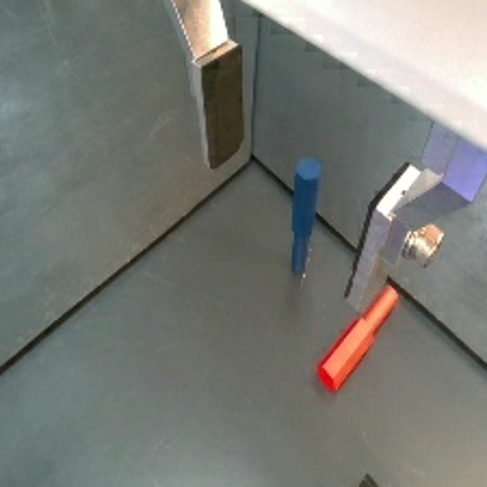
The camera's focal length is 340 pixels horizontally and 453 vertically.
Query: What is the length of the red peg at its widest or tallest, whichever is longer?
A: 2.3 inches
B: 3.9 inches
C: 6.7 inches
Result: B: 3.9 inches
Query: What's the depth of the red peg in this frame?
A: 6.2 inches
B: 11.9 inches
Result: B: 11.9 inches
